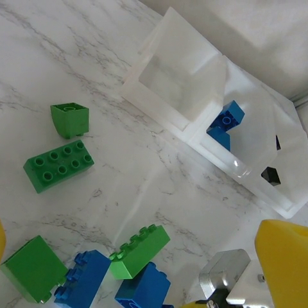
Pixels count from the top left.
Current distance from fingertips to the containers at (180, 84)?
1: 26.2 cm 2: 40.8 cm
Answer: 2
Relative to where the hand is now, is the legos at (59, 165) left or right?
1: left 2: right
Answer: 1
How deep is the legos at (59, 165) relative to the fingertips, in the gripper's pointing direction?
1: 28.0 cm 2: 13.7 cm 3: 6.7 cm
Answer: 2
